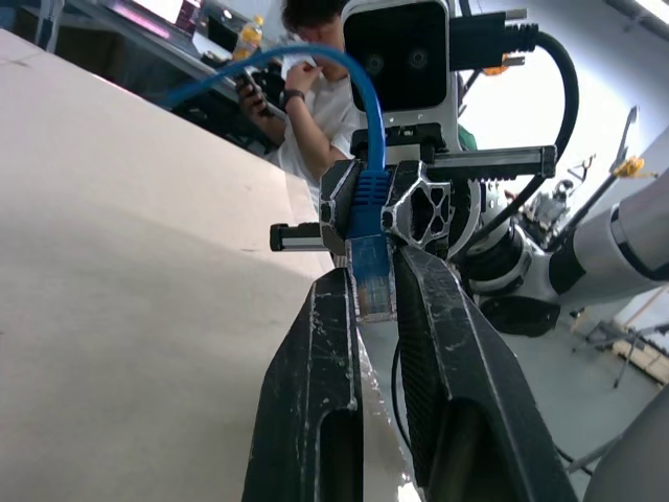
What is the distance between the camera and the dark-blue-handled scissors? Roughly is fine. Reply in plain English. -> I can't see the dark-blue-handled scissors here.
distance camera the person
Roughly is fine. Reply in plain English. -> Depth: 43 in.
